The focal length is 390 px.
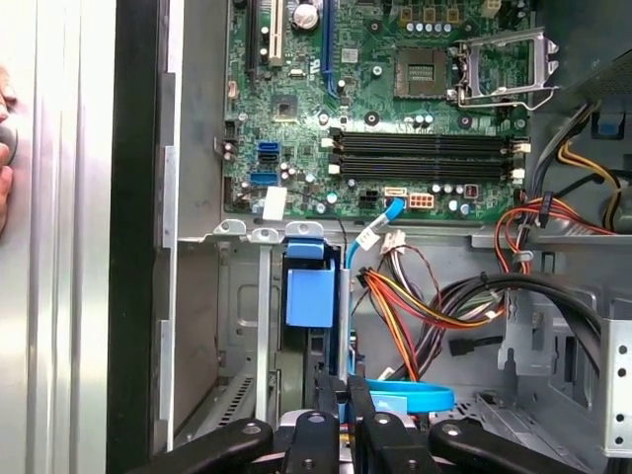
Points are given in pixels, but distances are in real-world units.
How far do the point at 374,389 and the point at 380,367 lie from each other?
0.441ft

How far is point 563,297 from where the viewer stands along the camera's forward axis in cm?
23.5

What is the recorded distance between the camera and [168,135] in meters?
0.172

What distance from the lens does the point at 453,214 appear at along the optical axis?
31.9cm

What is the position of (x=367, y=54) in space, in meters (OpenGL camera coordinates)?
(0.043, 0.155, -0.320)

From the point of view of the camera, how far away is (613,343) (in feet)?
0.563

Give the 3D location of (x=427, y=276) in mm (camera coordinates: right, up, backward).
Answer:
(94, -29, -330)

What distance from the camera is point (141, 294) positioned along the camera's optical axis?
0.167 meters

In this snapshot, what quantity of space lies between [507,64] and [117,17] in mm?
287

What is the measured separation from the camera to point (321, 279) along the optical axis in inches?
7.11

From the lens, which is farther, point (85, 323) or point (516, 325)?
point (85, 323)

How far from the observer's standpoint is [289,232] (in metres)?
0.180

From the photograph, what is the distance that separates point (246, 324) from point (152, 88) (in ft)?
0.730

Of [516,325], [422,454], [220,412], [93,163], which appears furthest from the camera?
[93,163]

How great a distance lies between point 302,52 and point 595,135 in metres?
0.255

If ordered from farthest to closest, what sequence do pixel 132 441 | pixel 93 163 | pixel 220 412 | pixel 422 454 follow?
pixel 93 163, pixel 220 412, pixel 132 441, pixel 422 454

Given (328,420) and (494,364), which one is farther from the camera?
(494,364)

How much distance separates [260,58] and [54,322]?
0.294 m

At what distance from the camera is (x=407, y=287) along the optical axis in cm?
30.2

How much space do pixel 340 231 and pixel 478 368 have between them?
0.169m

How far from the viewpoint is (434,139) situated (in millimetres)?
314

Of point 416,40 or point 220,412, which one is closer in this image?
point 220,412

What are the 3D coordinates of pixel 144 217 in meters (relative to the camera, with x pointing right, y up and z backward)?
(-0.074, 0.011, -0.167)
